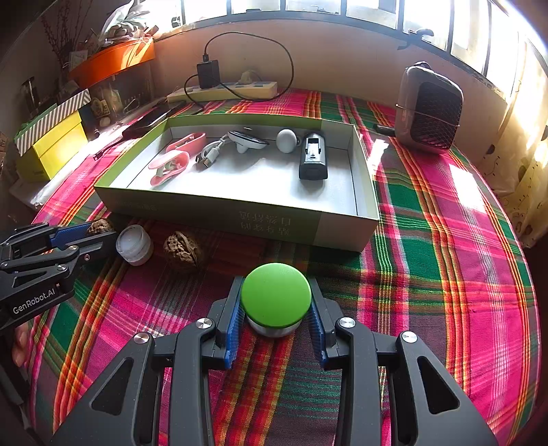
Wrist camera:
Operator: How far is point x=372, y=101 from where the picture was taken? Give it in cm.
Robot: 41.2 cm
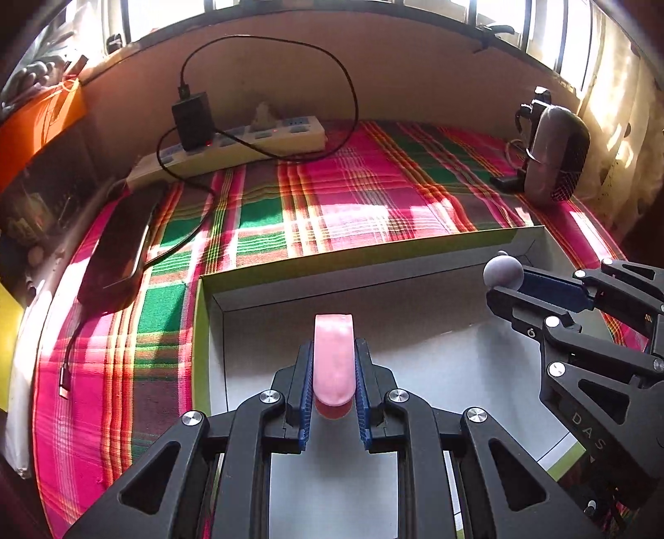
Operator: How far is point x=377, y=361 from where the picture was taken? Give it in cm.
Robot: 12.7 cm
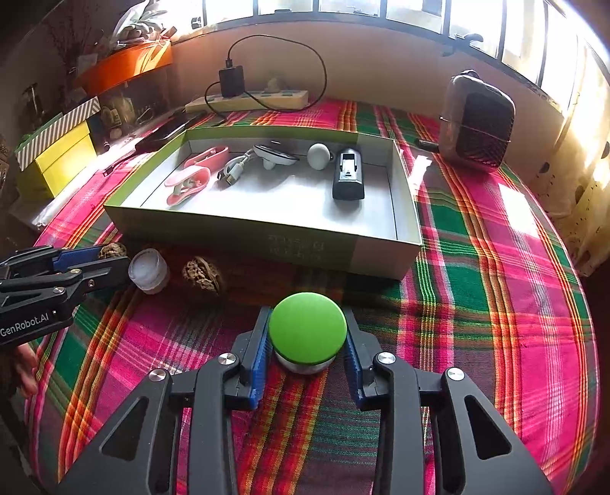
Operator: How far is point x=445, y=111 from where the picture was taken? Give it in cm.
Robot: 22.5 cm
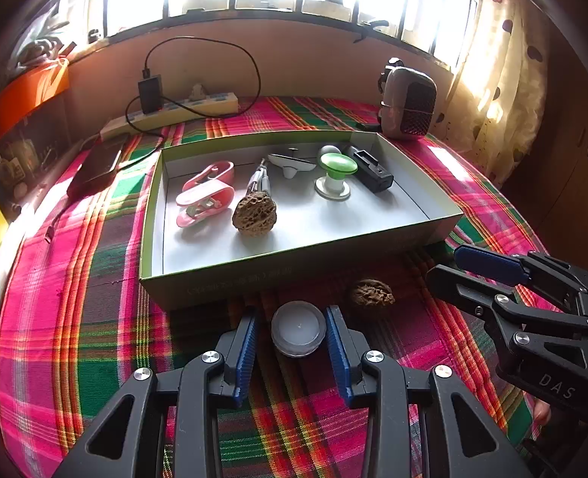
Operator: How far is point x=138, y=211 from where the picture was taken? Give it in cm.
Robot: 17.6 cm
